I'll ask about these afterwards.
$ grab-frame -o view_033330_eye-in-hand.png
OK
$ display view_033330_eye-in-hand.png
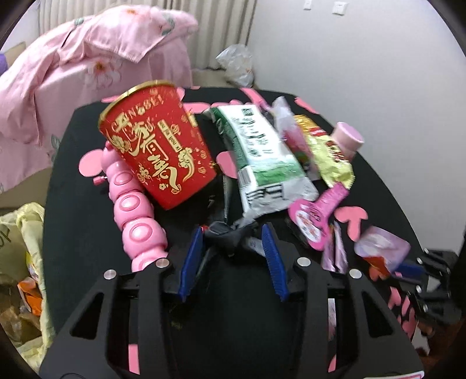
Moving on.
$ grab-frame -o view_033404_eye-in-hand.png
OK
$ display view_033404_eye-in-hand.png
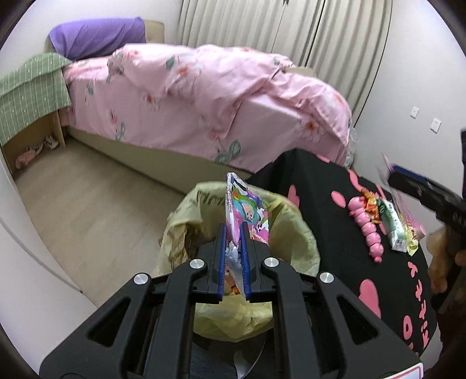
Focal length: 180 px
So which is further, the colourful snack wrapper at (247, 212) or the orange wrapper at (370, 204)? orange wrapper
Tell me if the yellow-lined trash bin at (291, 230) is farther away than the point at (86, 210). no
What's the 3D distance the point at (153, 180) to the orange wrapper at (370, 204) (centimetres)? 98.8
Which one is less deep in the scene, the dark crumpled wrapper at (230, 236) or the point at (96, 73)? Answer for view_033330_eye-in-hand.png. dark crumpled wrapper at (230, 236)
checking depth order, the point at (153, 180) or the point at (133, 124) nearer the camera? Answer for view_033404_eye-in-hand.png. point at (133, 124)
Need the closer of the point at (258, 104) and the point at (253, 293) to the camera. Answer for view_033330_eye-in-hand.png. point at (253, 293)
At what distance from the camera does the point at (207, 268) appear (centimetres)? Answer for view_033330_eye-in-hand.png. 12.4
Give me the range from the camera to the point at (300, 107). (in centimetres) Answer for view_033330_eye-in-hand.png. 38.0
